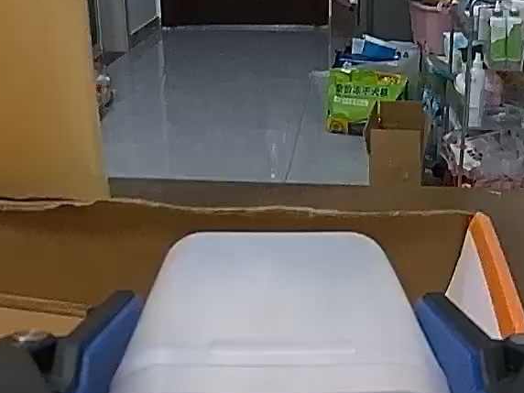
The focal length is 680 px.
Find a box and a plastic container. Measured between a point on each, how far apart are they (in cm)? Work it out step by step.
Box: pixel (398, 125), depth ~ 205.3 cm
Plastic container: pixel (280, 365), depth ~ 9.5 cm
Offset across the image ~ 36.4 cm
Depth offset = 205.3 - 9.5 = 195.8 cm
Straight-line distance = sqrt(offset across the image**2 + depth offset**2) = sqrt(36.4**2 + 195.8**2) = 199.2 cm
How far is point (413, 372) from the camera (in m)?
0.095
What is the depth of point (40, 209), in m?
0.322
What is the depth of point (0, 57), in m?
0.363
